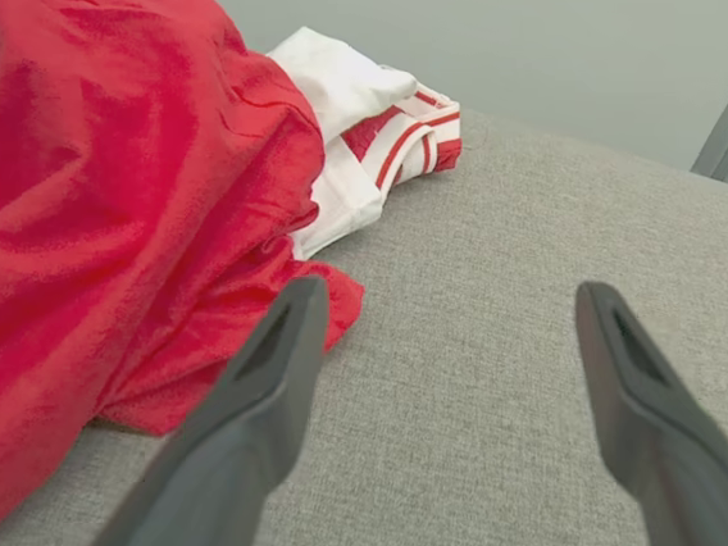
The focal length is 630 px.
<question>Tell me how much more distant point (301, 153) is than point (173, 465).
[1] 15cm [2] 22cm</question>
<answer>[1] 15cm</answer>
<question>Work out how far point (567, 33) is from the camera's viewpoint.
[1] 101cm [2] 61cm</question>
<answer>[2] 61cm</answer>
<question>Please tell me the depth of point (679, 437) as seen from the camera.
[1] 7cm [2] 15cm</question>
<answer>[1] 7cm</answer>
